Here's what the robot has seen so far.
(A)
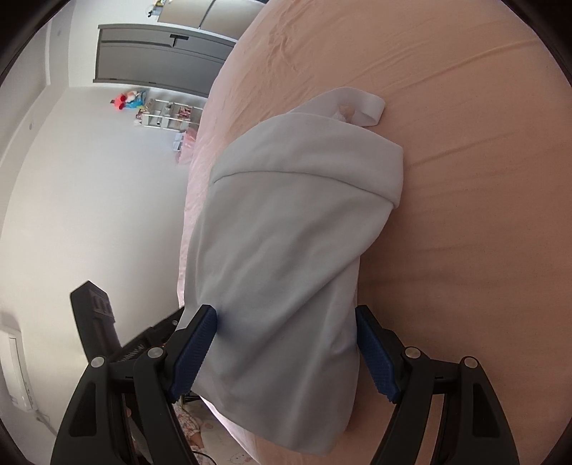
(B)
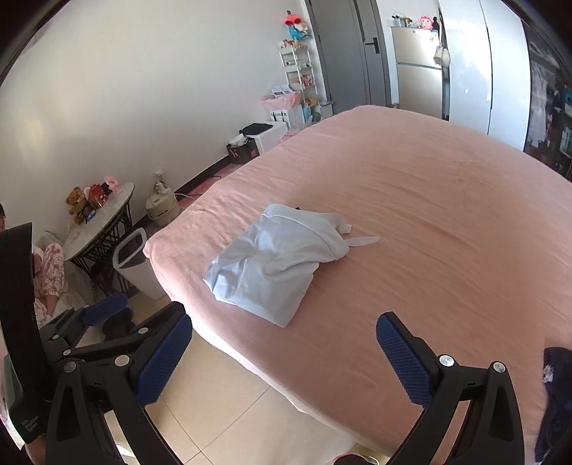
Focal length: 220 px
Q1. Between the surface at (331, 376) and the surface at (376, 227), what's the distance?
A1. 12.0 inches

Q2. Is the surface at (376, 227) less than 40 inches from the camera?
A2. yes

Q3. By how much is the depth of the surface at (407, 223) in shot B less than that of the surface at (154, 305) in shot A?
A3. 44.1 inches

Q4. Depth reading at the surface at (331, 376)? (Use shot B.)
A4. 10.2 inches

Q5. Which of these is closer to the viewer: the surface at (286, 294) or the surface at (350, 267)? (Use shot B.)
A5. the surface at (286, 294)

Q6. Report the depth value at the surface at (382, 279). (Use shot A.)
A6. 3.9 inches

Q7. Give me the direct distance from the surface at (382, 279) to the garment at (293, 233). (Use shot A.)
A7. 2.0 inches

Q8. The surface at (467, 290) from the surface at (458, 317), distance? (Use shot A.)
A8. 0.5 inches

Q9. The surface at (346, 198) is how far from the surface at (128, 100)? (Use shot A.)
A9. 113.2 inches

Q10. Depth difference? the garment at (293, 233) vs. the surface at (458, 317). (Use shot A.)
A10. 1.4 inches

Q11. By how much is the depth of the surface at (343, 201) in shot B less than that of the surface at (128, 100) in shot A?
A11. 41.6 inches

